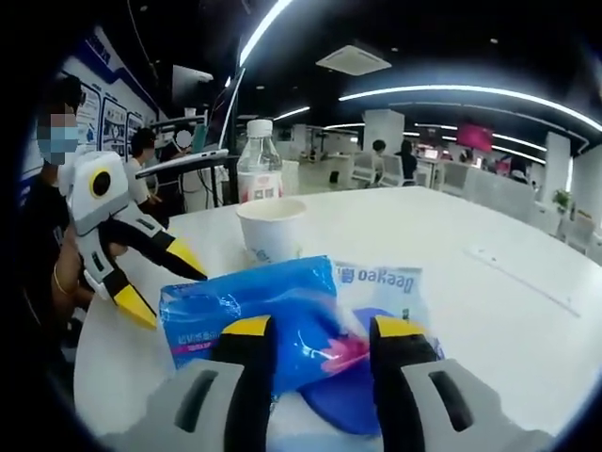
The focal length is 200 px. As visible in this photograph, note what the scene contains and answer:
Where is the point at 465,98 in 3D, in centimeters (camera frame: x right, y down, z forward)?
(297.7, -271.9, 260.9)

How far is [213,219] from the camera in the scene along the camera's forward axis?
1.292 ft

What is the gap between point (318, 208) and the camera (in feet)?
1.589

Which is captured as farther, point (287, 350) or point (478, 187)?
point (478, 187)

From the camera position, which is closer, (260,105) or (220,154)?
(220,154)

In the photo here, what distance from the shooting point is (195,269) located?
13.7cm

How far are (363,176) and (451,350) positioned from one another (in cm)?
353.6

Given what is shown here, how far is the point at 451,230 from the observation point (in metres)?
0.389

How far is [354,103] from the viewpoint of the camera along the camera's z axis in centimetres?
425.3

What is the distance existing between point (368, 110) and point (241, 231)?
5086 millimetres

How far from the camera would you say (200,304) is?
0.319ft

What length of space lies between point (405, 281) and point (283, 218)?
134 millimetres

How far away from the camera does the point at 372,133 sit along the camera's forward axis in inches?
173.29

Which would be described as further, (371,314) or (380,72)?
(380,72)

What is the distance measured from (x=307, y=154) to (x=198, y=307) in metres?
5.184

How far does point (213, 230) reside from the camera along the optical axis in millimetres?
346

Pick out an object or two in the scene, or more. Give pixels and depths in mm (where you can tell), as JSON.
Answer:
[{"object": "water bottle", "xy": [260, 171]}, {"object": "white printed sheet", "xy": [380, 278], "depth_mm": 190}, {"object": "paper cup", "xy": [271, 229], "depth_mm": 170}, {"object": "tissue pack", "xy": [254, 306], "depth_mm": 107}]

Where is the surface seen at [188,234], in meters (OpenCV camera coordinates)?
(-0.250, 0.008, 0.320)
